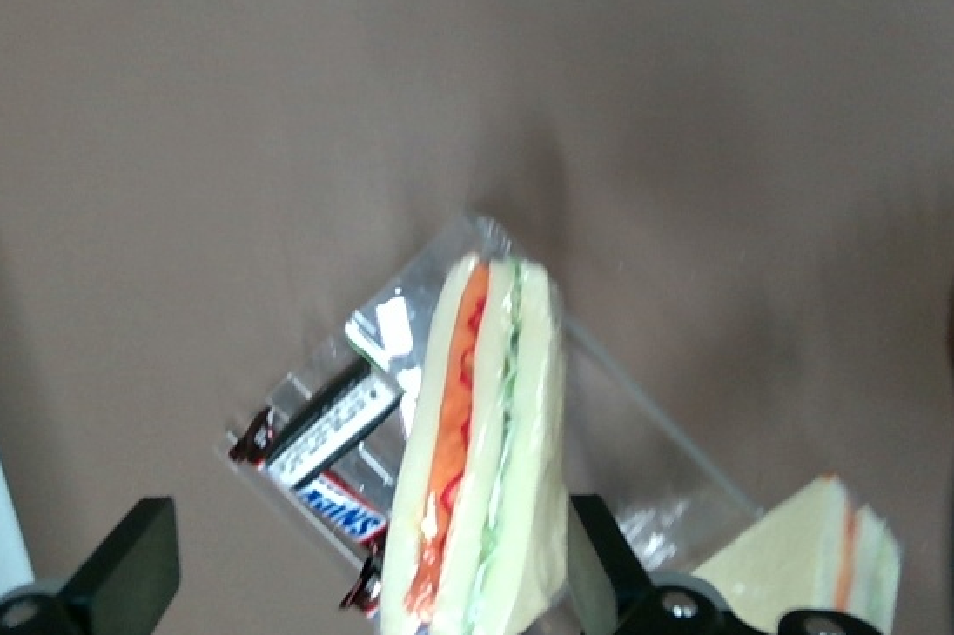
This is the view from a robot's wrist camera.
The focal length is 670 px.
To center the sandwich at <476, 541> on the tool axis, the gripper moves 2.9 centimetres to the right and 4.9 centimetres down.
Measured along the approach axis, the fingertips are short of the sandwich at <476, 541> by 6.9 centimetres.
